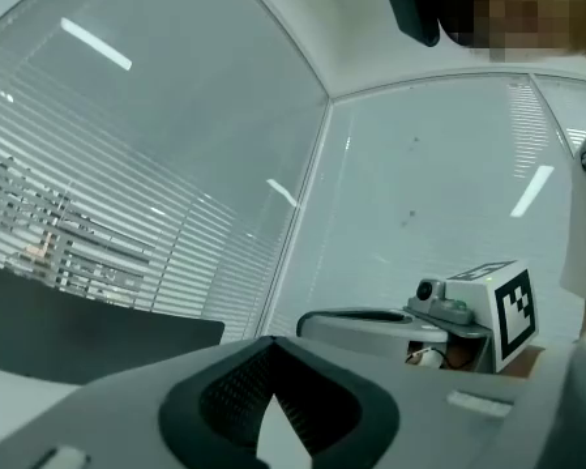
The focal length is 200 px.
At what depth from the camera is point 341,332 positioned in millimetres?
125

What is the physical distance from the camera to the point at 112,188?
15.21 inches

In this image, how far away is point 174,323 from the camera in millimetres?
527

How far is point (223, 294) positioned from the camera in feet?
2.306

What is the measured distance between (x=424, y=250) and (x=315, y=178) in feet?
1.980

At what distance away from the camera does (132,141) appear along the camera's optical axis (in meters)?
0.411

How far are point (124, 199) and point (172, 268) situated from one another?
0.252 metres

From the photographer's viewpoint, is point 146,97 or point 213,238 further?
point 213,238

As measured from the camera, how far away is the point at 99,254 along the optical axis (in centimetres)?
36.8

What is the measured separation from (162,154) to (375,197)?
2.565ft

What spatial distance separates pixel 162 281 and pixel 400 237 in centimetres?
81.3

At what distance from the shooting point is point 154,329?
0.473 m

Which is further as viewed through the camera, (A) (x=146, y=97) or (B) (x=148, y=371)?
(A) (x=146, y=97)

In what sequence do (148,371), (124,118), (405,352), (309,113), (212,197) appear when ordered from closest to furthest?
1. (148,371)
2. (405,352)
3. (124,118)
4. (212,197)
5. (309,113)

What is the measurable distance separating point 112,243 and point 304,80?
1.271m

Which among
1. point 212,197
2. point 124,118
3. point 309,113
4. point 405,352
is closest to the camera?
point 405,352

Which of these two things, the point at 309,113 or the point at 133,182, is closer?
the point at 133,182

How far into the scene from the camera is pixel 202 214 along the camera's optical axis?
2.044 feet

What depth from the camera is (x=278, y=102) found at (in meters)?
0.871

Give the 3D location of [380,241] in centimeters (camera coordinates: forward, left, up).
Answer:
(70.6, -32.4, -2.2)

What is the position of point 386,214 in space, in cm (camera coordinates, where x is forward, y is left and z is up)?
(73.3, -36.4, 7.7)

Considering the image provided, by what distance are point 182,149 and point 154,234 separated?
10.96 inches

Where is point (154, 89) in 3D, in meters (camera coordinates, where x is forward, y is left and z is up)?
(0.428, 0.397, 0.439)
